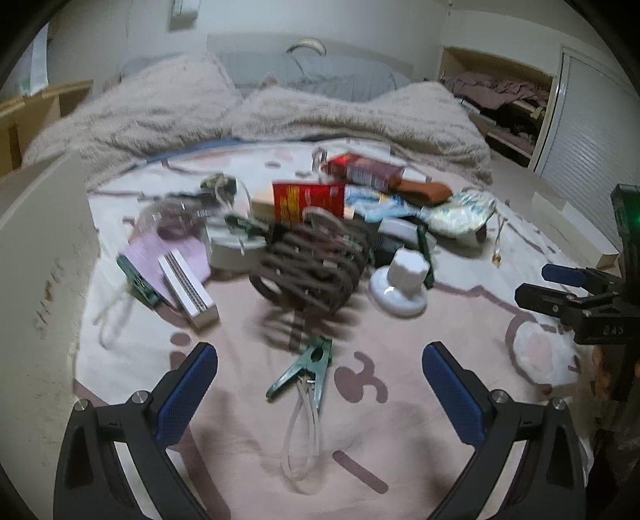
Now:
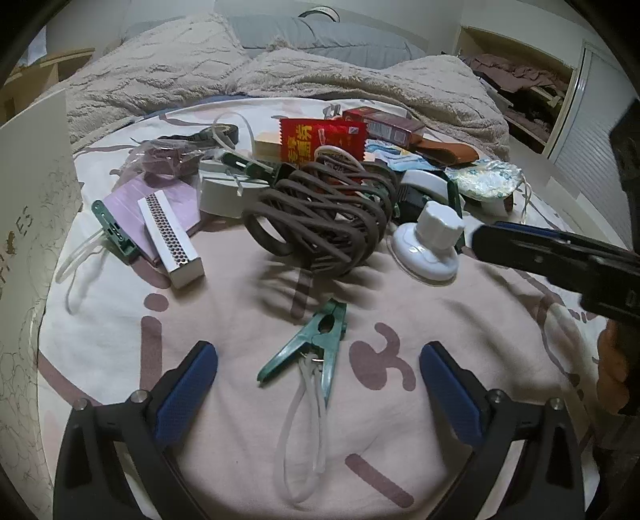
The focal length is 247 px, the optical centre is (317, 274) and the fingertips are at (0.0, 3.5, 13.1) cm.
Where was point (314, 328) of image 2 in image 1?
[308, 357]
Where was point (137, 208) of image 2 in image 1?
[157, 262]
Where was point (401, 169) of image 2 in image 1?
[377, 219]
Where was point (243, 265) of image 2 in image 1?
[250, 309]
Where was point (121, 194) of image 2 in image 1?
[140, 247]
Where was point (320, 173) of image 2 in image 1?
[306, 234]
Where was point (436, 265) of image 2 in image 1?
[404, 303]
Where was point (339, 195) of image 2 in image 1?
[322, 254]
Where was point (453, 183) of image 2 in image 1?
[423, 228]
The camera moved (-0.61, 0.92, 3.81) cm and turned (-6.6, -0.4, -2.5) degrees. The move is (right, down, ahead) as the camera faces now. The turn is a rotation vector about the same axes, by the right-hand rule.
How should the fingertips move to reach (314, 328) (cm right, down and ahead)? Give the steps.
In image 1: (308, 357)
Lens distortion: small
Corrected for the turn = (308, 357) rotated by (6.6, 0.4, 2.5) degrees = (307, 326)
Shift in x = 307 - 314 = -7 px, too small to triangulate
Estimated depth: about 10.6 cm
Right of the camera = (x - centre x) * depth / focal length = (314 - 317) * 10.6 / 247 = -0.1 cm
Down from the camera = (y - centre y) * depth / focal length = (328 - 274) * 10.6 / 247 = 2.3 cm
Offset = (right, down, depth) - fingertips = (-0.1, 2.3, 10.6) - (0.0, 3.5, 13.1) = (-0.1, -1.2, -2.5) cm
If I closed now, would that point be between the fingertips? maybe
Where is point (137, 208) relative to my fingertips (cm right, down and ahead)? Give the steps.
In image 1: (157, 262)
Lens distortion: too large to triangulate
Estimated depth: about 14.0 cm
Right of the camera: about -13.1 cm
Down from the camera: about -4.8 cm
Offset = (right, down, depth) - fingertips = (-13.1, -4.8, 14.0) - (0.0, 3.5, 13.1) = (-13.1, -8.3, 0.9) cm
If I closed now, would that point be between the fingertips? no
